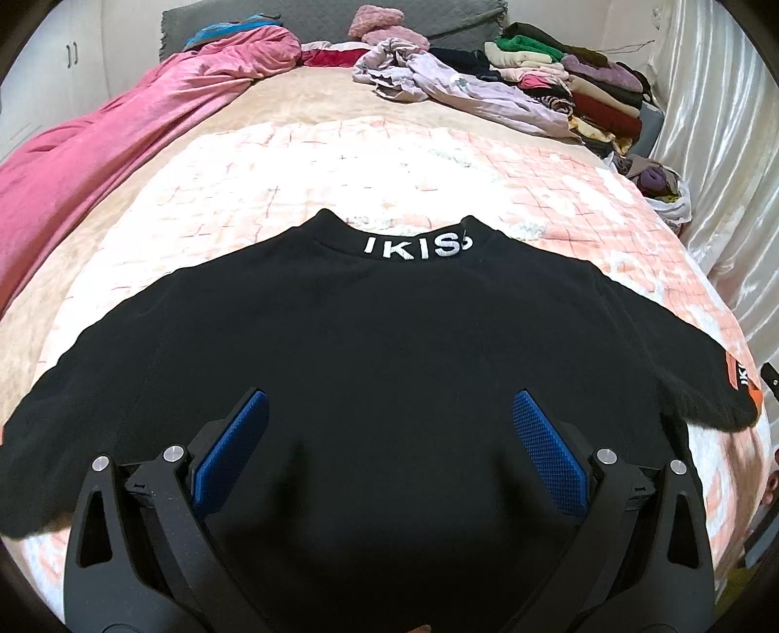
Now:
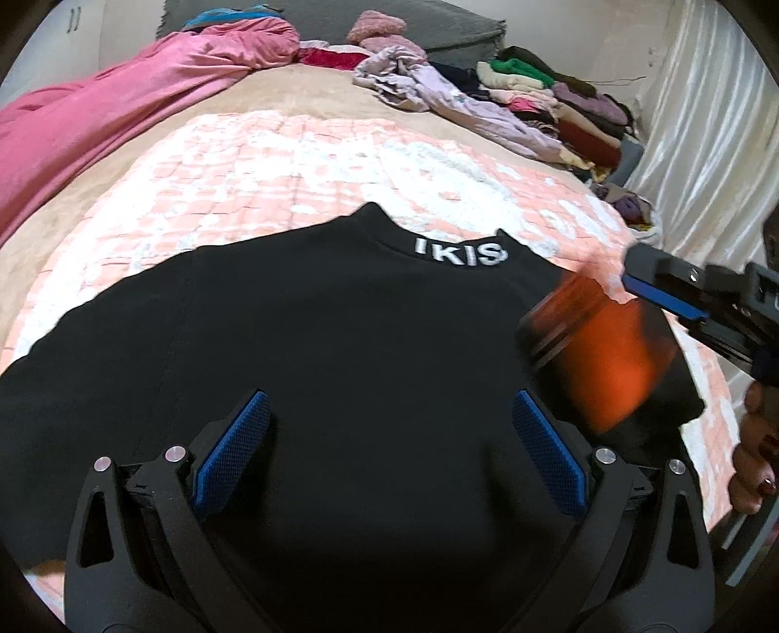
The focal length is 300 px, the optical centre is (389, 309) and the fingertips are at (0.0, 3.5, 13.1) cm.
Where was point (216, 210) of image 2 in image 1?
[202, 231]
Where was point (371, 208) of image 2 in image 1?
[324, 215]
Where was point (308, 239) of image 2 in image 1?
[264, 252]
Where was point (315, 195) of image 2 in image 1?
[286, 206]
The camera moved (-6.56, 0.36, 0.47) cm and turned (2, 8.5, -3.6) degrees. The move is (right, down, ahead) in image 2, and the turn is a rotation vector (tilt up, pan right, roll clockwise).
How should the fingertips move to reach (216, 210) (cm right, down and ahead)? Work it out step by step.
Match in image 1: (202, 231)
Lens distortion: too large to triangulate
Depth ≈ 21.1 cm
Right of the camera ≈ -14.5 cm
Down from the camera ≈ -8.3 cm
From the fingertips = (right, down, depth) - fingertips = (-14.5, -8.3, 21.1) - (0.0, 3.5, 13.1) = (-14.5, -11.8, 8.0) cm
Would closing now pinch that exact spot? no
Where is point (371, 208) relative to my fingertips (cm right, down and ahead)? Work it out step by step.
Match in image 1: (324, 215)
Lens distortion: small
Corrected for the turn = (324, 215) rotated by (-2, -8.5, 3.6) degrees = (283, 217)
Disparity in x = 283 - 371 = -88 px
Pixels from centre = 283 - 389 = -106 px
Depth = (focal length * move right - pixels from centre * move ahead) / disparity = (300 * (-6.56) - (-106) * 0.47) / (-88) = (-1968 - (-49.82)) / (-88) = -1918.18 / (-88) = 21.8 cm
Right of the camera ≈ -1.3 cm
Down from the camera ≈ -7.7 cm
From the fingertips = (right, down, depth) - fingertips = (-1.3, -7.7, 21.8) - (0.0, 3.5, 13.1) = (-1.3, -11.2, 8.7) cm
Would closing now pinch that exact spot? no
